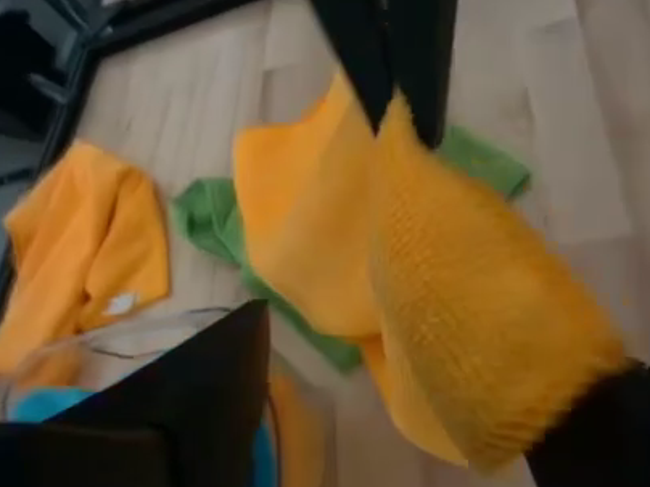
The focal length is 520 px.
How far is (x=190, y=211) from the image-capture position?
0.426 metres

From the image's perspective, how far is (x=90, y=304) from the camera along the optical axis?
0.434 m

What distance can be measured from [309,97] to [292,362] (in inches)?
9.49

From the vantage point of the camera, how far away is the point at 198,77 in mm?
552

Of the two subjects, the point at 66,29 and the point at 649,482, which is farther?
the point at 66,29

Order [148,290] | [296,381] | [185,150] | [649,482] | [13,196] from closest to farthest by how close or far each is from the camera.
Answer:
[649,482], [296,381], [148,290], [185,150], [13,196]

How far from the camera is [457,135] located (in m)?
0.377

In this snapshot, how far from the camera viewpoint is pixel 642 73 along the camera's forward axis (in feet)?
1.113

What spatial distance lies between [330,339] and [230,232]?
12.0 cm

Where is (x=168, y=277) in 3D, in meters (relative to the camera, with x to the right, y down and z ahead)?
(-0.128, 0.028, 0.430)

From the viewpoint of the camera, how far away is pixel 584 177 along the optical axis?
0.324m

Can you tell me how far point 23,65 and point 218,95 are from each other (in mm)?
2105

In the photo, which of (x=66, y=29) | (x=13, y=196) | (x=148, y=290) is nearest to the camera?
(x=148, y=290)

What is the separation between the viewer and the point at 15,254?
1.600 ft

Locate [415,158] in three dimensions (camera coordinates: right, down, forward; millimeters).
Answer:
(16, -15, 92)

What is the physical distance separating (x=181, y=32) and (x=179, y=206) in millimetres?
284

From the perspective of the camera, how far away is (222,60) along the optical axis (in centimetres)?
54.9

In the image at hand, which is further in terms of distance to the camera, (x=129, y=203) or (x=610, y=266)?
(x=129, y=203)

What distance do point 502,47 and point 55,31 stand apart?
2.692 metres

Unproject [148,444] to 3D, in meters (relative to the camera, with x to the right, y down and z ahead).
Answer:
(-0.018, 0.021, 0.054)

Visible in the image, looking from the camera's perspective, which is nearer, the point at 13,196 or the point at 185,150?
the point at 185,150

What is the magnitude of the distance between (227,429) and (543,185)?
306 mm

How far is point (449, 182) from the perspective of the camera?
87 mm
